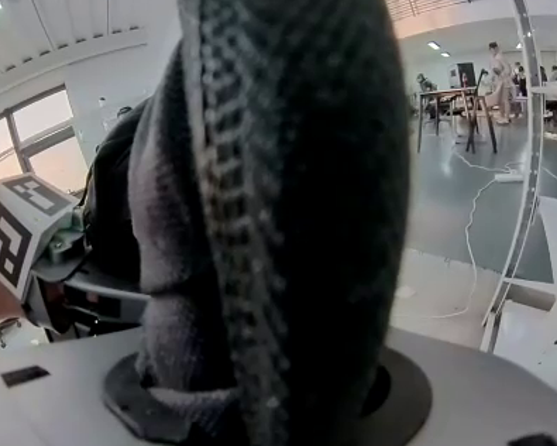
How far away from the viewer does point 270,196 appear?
0.043 m

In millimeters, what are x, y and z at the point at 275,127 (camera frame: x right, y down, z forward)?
(0, -19, 40)

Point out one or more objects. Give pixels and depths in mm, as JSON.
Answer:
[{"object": "backpack", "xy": [271, 196], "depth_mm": 43}]

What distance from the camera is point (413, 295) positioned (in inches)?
41.47

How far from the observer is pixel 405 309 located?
40.10 inches

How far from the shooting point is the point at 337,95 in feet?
0.125

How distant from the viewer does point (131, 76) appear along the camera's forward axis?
2015mm

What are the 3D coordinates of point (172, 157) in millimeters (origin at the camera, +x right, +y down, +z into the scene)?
(-29, -18, 53)

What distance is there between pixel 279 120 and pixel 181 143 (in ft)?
0.096

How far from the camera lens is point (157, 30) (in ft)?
6.495

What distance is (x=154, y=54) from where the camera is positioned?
210.5 cm

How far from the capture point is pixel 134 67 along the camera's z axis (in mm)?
2007

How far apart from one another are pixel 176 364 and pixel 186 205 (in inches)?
2.09
